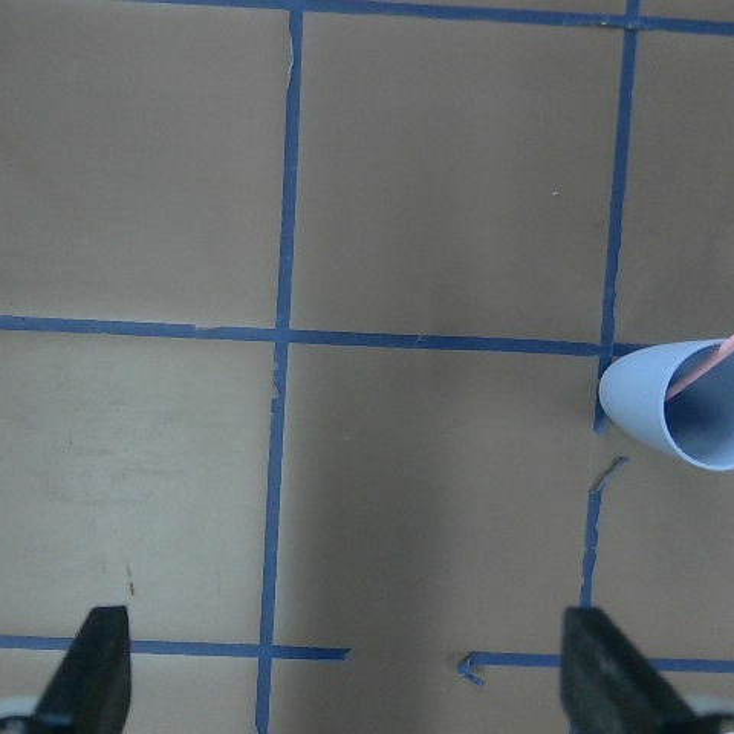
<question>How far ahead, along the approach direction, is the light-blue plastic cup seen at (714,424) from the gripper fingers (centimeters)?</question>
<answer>It's 31.9 centimeters.</answer>
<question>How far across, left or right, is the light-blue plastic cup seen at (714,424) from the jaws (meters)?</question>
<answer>Just about 0.274 meters right.</answer>
